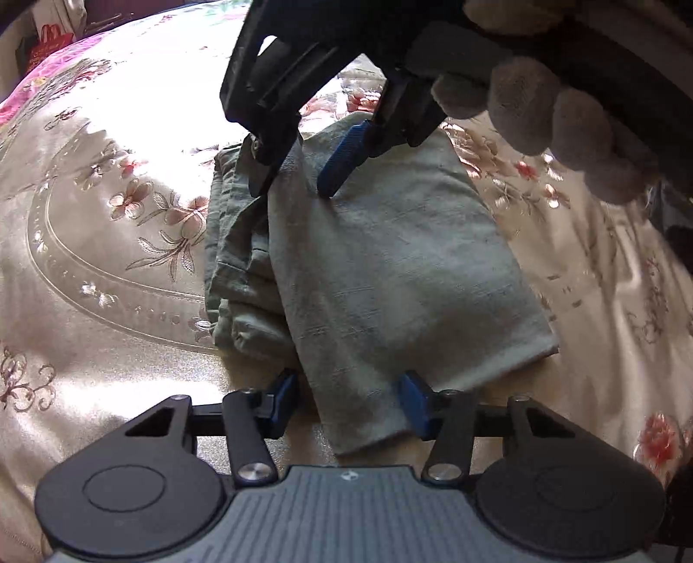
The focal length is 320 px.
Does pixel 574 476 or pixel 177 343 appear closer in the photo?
pixel 574 476

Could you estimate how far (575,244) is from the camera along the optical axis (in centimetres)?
26.4

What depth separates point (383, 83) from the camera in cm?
36.8

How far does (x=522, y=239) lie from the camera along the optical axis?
0.827ft

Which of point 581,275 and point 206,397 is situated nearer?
point 206,397

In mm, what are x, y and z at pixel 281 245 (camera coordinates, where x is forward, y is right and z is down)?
(147, -31, -25)

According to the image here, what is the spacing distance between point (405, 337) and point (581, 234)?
261mm

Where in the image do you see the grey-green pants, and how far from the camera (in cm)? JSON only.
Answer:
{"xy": [381, 277], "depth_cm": 16.8}

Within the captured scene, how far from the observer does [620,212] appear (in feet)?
1.060

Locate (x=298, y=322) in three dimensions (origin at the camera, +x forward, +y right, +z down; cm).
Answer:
(14.3, -2.2, 1.0)

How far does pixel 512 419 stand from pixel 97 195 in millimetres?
327

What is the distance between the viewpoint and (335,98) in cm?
33.0

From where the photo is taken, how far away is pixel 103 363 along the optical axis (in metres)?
0.158

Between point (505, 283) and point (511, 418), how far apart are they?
11.1 centimetres

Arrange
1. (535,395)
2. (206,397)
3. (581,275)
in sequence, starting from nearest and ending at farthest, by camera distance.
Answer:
1. (206,397)
2. (535,395)
3. (581,275)

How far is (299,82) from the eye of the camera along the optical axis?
0.104m

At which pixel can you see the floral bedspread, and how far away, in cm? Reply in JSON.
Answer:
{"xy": [108, 208], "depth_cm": 20.7}

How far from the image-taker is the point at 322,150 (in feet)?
0.657

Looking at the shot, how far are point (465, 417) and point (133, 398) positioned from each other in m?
0.169
